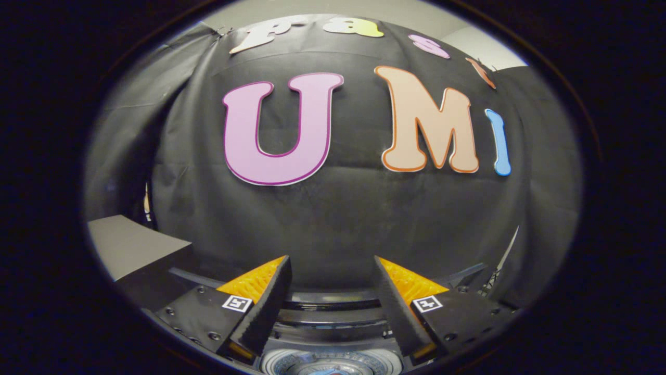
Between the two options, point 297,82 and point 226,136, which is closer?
point 297,82

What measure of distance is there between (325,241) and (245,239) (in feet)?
0.70

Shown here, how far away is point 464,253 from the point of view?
1.289 feet

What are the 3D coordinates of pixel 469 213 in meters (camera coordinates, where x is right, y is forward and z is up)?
(0.376, 0.375, -0.063)

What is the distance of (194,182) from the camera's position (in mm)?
360

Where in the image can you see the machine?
[333, 362]

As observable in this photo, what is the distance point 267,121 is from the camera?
0.32m

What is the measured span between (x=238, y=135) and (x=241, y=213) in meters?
0.22

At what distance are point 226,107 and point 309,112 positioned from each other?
241mm

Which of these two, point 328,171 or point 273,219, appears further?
point 273,219

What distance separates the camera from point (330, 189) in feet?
1.15

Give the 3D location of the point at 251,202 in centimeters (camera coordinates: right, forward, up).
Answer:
(-20.1, 36.6, -2.3)

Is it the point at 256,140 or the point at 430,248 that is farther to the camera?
the point at 430,248

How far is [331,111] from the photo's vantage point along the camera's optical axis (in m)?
0.31

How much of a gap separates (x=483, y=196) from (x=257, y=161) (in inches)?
24.44

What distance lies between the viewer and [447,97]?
0.31 metres

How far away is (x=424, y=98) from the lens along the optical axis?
0.991 ft

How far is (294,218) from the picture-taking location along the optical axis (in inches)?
14.41
